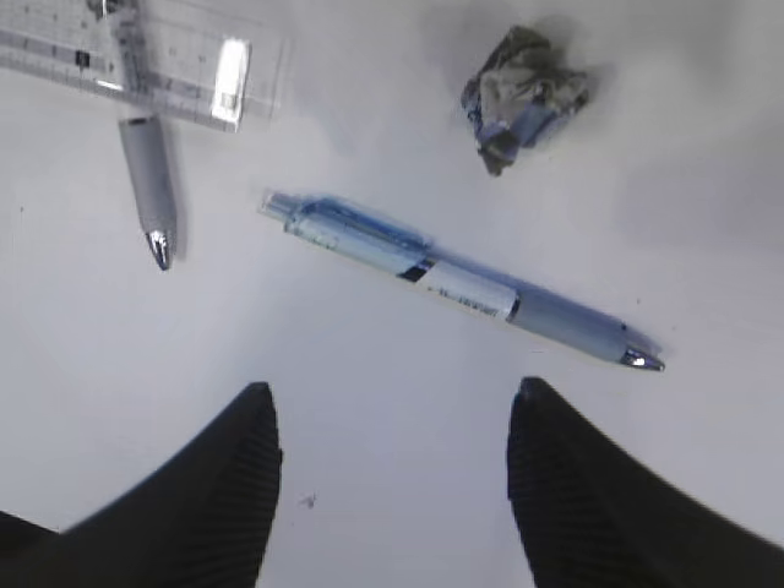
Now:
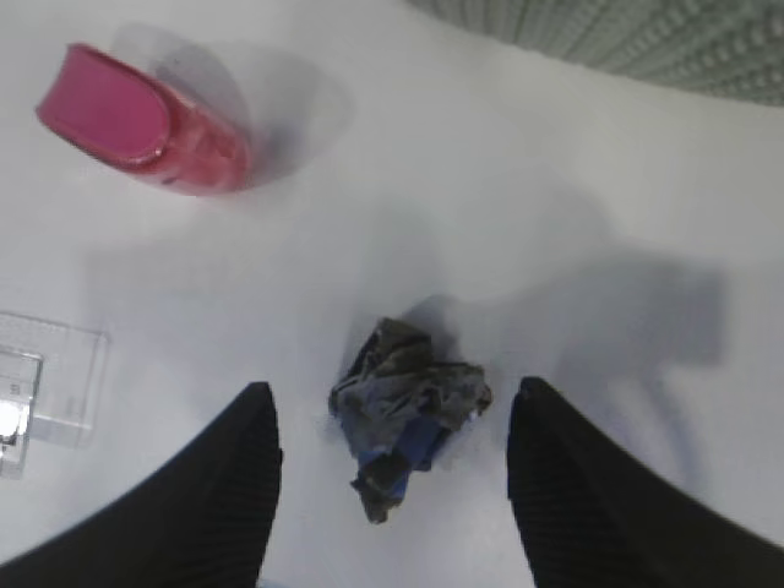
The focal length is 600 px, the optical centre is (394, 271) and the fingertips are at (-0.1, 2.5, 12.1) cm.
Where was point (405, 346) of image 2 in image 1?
[530, 47]
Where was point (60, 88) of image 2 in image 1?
out of view
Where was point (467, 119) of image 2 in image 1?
out of view
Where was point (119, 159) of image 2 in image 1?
out of view
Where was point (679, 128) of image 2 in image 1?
out of view
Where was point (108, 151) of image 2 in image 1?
out of view
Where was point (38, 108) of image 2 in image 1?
out of view
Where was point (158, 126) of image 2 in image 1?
out of view
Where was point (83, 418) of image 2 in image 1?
[274, 98]
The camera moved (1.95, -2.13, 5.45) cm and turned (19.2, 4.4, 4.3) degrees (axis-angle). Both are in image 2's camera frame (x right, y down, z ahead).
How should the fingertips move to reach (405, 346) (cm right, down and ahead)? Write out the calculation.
Same point in image 1: (530, 47)
Lens distortion: small
Without the rotation = (530, 47) rotated by (-19.2, -4.4, -4.3) degrees = (466, 252)
Shift in y = 252 - 346 = -94 px
Pixels from centre = 252 - 271 = -19 px
Depth = (focal length × move down - pixels from centre × move ahead) / shift = (600 × (-2.13) - (-19) × 5.45) / (-94) = (-1278 - (-103.55)) / (-94) = -1174.45 / (-94) = 12.5 cm
Right of the camera = (x - centre x) × depth / focal length = (405 - 394) × 12.5 / 600 = 0.2 cm
Down from the camera = (y - centre y) × depth / focal length = (346 - 271) × 12.5 / 600 = 1.6 cm
Offset = (right, down, depth) - fingertips = (0.2, 1.6, 12.5) - (-0.1, 2.5, 12.1) = (0.3, -0.9, 0.4) cm
Would the fingertips close on that exact spot? maybe
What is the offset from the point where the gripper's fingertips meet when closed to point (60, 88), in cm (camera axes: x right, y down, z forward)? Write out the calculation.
Same point in image 1: out of view, so can't triangulate
Depth ≈ 11.8 cm
Right of the camera = (x - centre x) × depth / focal length = (60 - 394) × 11.8 / 600 = -6.6 cm
Down from the camera = (y - centre y) × depth / focal length = (88 - 271) × 11.8 / 600 = -3.6 cm
Offset = (right, down, depth) - fingertips = (-6.6, -3.6, 11.8) - (-0.1, 2.5, 12.1) = (-6.5, -6.1, -0.3) cm
Would the fingertips close on that exact spot? no
